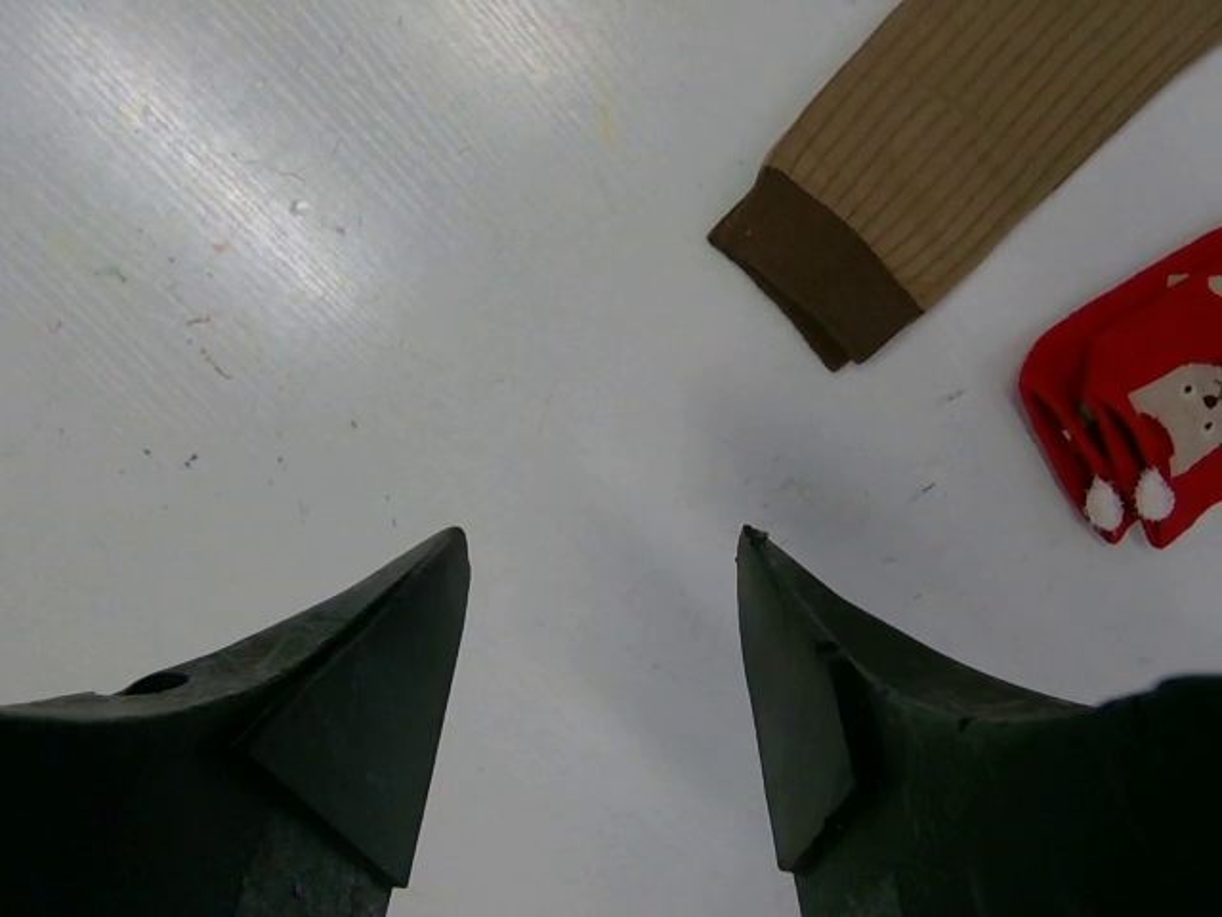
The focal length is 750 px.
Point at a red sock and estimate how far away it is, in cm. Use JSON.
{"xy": [1156, 363], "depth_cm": 25.3}
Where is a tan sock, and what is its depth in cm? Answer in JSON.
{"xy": [974, 104], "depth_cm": 23.3}
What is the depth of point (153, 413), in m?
0.269
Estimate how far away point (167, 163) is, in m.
0.245
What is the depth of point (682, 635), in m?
0.295
